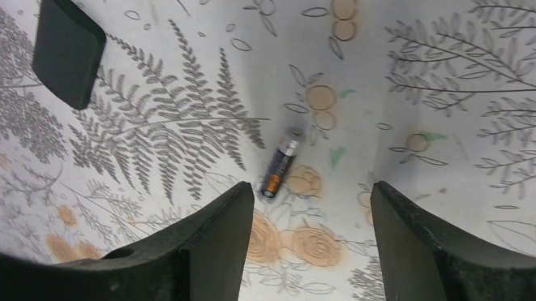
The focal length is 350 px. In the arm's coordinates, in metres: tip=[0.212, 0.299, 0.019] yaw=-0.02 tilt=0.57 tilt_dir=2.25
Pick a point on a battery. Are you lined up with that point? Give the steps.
Battery: pixel (292, 139)
Spot straight below the gripper: (324, 173)
Gap right in the image ≈ -0.016 m
Gap up in the image ≈ 0.016 m
Image right, in the arm's axes = (cos(yaw), sin(yaw)) = (cos(-0.02), sin(-0.02)) = (1.000, -0.020)
Image up, in the arm's axes = (-sin(yaw), cos(yaw)) = (0.020, 1.000)
Move = gap right × image right + gap up × image up = -0.016 × (1.000, -0.020) + 0.016 × (0.020, 1.000) = (-0.016, 0.016) m
Goal = tip + move = (0.212, 0.299) + (-0.016, 0.016) = (0.196, 0.315) m
Length of the move = √((-0.016)² + 0.016²) = 0.023 m
Lined up (within 0.02 m)? 0.023 ≥ 0.02, so no
